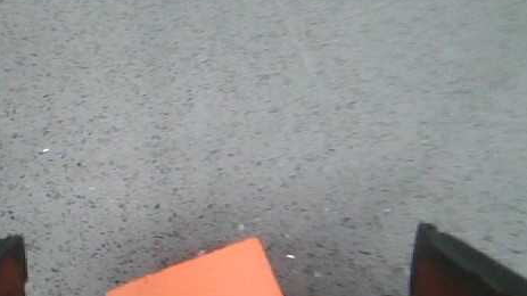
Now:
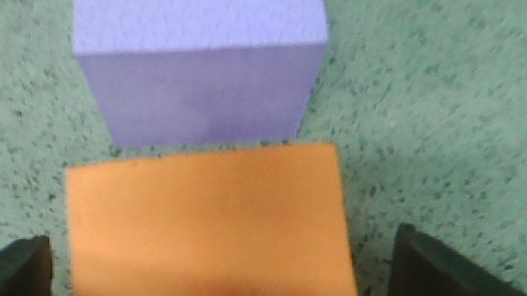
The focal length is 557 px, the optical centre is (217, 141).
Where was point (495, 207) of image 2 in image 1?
out of view
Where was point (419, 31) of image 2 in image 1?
[9, 208]
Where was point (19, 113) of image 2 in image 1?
out of view
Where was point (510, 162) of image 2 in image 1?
out of view
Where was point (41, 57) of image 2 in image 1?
out of view
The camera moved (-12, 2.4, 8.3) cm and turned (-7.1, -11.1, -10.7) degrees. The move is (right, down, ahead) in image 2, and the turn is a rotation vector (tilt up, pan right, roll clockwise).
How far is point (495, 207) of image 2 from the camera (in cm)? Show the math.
Same point in image 1: out of view, so can't triangulate
Depth by eye ≈ 17.8 cm
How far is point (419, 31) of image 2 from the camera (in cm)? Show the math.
Same point in image 1: (9, 208)
Lens distortion: small
Without the rotation = (9, 208) rotated by (7.1, 11.1, 10.7) degrees = (123, 109)
Parallax in x = 123 - 419 = -296 px
Pixels from centre = 123 - 217 = -94 px
Depth = (focal length * move right - pixels from centre * move ahead) / parallax = (557 * (-12) - (-94) * 8.3) / (-296) = (-6684 - (-780.2)) / (-296) = -5903.8 / (-296) = 19.9 cm
